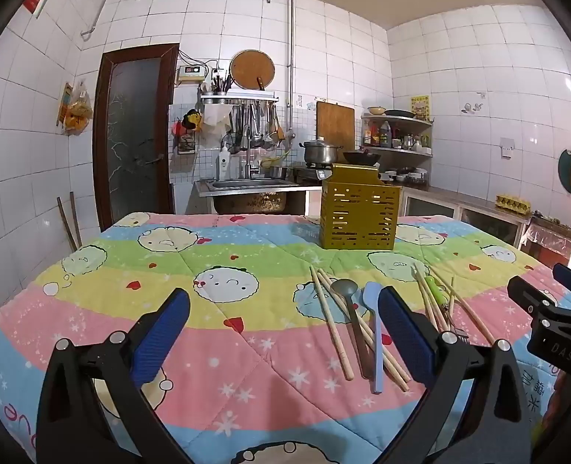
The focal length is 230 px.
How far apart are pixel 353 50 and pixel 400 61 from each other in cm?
62.9

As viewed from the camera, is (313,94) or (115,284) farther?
(313,94)

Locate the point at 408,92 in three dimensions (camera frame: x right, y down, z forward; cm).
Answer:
(136.2, -152.0, 189.5)

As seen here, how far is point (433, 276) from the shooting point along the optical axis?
32.3 centimetres

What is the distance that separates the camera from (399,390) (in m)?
0.140

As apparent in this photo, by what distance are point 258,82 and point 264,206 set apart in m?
1.036

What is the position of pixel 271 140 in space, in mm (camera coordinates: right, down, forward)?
(-103, -699, 1643)

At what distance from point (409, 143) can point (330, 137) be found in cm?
77.4

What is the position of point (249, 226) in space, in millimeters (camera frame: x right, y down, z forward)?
(-85, -13, 536)

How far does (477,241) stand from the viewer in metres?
0.431

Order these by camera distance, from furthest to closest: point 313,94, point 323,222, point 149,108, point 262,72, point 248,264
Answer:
point 313,94, point 262,72, point 149,108, point 323,222, point 248,264

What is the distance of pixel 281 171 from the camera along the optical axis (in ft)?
5.554

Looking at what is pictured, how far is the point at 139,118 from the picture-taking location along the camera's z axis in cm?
127.1

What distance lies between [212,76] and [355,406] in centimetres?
186.0

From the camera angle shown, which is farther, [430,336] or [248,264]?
[248,264]

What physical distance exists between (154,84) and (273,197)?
4.141 feet

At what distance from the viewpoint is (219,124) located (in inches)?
54.53

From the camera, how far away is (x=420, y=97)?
1.785 meters

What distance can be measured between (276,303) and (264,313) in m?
0.025

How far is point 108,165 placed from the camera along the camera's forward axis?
1.269m

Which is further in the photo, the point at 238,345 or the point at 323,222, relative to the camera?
the point at 323,222

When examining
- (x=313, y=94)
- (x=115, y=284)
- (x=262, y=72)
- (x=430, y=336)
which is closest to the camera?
(x=430, y=336)

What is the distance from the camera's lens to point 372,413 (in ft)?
0.405
